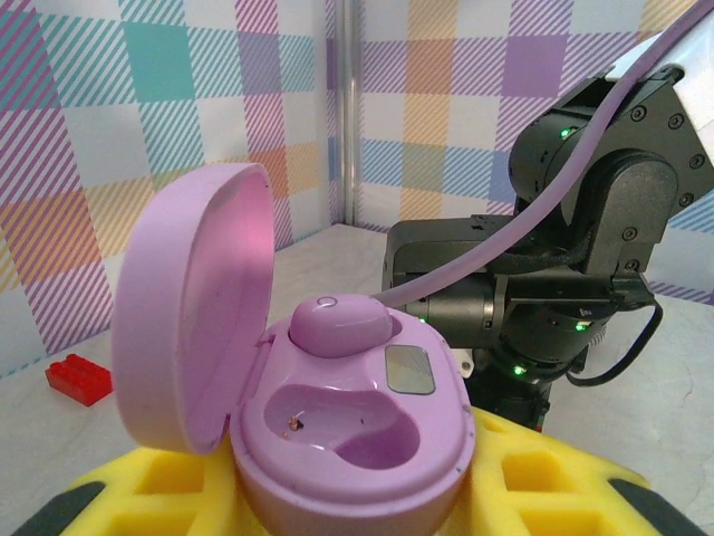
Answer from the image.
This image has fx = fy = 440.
closer to viewer the spot at pixel (x=418, y=174) vs the open lilac charging case near (x=368, y=441) ... The open lilac charging case near (x=368, y=441).
Euclidean the spot at pixel (x=351, y=308)–the spot at pixel (x=244, y=239) ... 2.6cm.
more distant: the spot at pixel (x=640, y=200) or the spot at pixel (x=351, y=308) ... The spot at pixel (x=640, y=200).
depth to the spot at pixel (x=571, y=77) ... 65.6cm.
nearer of the spot at pixel (x=19, y=204) and the spot at pixel (x=364, y=372) ... The spot at pixel (x=364, y=372).
the spot at pixel (x=244, y=239) camera range ... 9.0cm.
